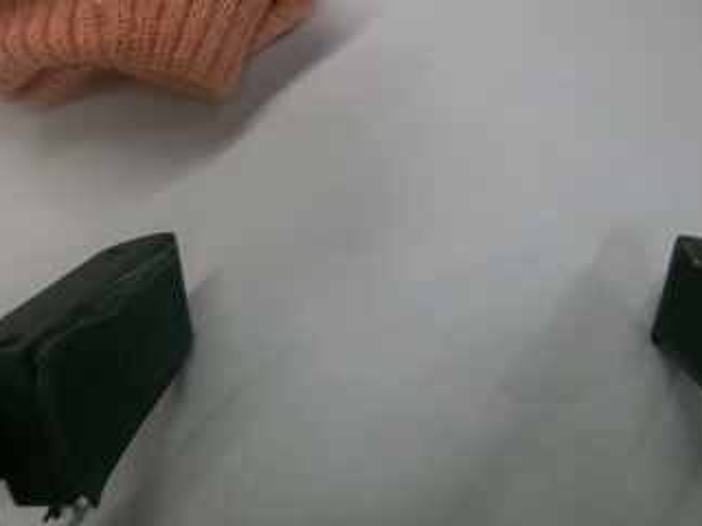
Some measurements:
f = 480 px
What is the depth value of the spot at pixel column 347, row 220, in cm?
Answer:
around 10.8 centimetres
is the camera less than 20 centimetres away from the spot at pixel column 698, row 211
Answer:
yes
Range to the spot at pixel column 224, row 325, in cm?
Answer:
around 10.0 centimetres
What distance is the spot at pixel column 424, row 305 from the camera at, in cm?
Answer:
around 9.9 centimetres
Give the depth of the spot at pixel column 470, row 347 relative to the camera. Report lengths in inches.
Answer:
around 3.7 inches
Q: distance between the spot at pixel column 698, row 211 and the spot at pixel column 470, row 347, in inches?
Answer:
around 2.6 inches
